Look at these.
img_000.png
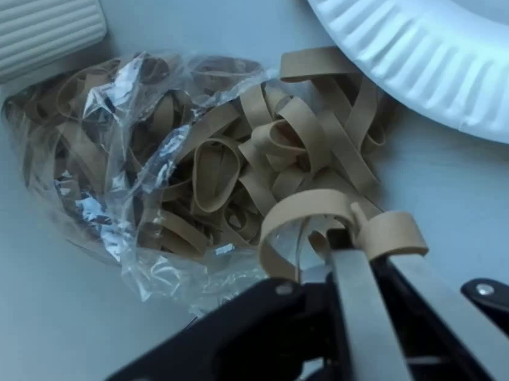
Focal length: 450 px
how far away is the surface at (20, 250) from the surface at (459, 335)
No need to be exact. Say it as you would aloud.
sixty-six centimetres

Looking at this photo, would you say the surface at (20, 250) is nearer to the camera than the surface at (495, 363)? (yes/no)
no

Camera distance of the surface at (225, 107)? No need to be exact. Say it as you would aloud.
twenty-eight centimetres

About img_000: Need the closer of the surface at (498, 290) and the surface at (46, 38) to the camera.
the surface at (498, 290)

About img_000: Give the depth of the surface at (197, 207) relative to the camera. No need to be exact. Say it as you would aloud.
thirty centimetres

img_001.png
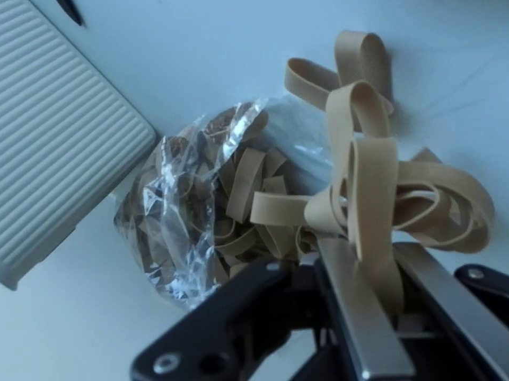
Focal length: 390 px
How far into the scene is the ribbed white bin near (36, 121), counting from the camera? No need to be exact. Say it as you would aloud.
thirty centimetres

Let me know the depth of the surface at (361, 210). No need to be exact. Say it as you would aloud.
eleven centimetres

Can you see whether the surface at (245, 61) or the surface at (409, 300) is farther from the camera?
the surface at (245, 61)

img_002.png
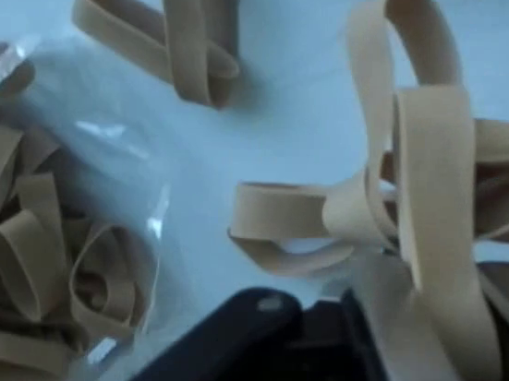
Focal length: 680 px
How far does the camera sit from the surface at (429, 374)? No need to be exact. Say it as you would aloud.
nine centimetres

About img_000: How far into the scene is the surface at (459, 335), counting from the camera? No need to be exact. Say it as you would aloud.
nine centimetres

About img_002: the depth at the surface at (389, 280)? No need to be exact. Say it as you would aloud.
twelve centimetres

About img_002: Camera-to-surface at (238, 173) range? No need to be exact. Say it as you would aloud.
twenty-six centimetres

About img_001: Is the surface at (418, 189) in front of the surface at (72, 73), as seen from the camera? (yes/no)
yes

